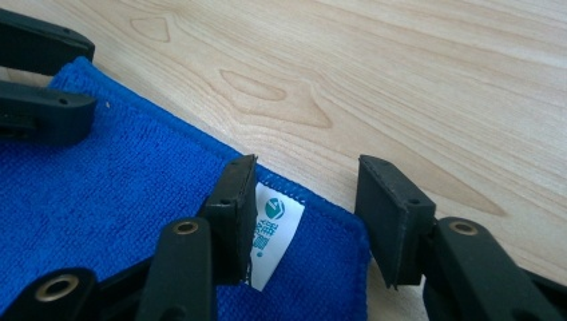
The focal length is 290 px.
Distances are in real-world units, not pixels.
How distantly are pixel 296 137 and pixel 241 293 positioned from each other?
0.07 metres

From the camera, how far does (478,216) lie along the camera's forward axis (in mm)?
106

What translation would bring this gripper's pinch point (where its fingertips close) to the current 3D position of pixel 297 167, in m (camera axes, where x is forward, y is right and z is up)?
(0.007, -0.003, 0.003)

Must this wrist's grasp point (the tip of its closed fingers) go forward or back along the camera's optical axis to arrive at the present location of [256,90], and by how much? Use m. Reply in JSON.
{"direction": "forward", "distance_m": 0.024}

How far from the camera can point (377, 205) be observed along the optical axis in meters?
0.08

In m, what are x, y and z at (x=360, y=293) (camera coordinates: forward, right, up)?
(0.083, 0.022, -0.038)

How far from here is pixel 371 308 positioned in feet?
0.29

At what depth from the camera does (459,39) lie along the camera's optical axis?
13.9 cm

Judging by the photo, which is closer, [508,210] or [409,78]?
[508,210]

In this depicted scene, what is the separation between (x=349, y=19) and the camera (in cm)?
15.0

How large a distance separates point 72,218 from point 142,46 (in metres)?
0.10

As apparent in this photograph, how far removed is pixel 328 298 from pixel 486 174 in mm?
79

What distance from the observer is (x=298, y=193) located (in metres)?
0.10

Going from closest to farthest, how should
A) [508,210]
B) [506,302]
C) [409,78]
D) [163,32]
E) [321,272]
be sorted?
[506,302]
[321,272]
[508,210]
[409,78]
[163,32]

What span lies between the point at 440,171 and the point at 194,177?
0.09 meters

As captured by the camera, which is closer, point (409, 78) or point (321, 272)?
point (321, 272)

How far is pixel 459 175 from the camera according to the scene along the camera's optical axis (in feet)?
0.37

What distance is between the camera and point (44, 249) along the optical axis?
0.304 ft

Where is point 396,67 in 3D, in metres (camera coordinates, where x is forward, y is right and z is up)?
(0.135, 0.053, 0.043)

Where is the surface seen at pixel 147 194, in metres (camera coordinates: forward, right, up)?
(0.099, -0.046, -0.012)

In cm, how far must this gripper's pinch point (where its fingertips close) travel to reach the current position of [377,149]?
3.3

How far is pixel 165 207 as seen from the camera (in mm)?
97

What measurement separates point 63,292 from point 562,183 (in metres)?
0.15

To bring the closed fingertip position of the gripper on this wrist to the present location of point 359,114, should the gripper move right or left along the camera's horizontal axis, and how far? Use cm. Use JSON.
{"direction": "right", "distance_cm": 2.4}

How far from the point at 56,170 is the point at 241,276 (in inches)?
3.18

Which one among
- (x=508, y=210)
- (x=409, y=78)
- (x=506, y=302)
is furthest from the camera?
(x=409, y=78)

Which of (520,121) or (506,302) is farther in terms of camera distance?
(520,121)
